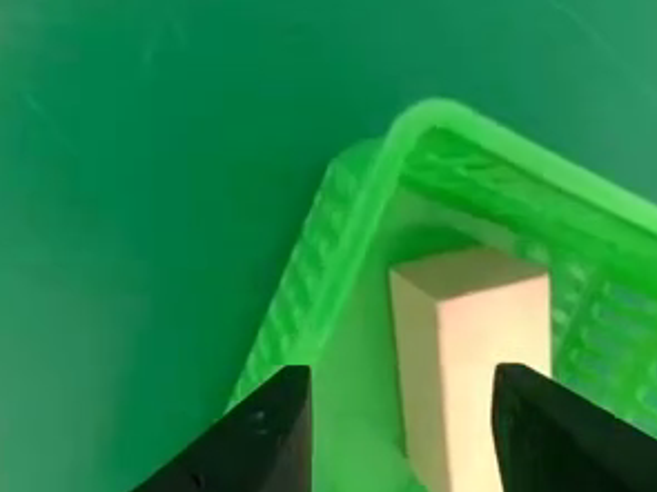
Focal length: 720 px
Is the spot at pixel (508, 219) out past 74 mm from the camera?
=> Yes
How much distance separates the camera from the spot at pixel (631, 32)?
=> Somewhere near 184 mm.
Depth-wise, the spot at pixel (540, 119) or the spot at pixel (442, 139): which comes first?
=> Looks like the spot at pixel (442, 139).
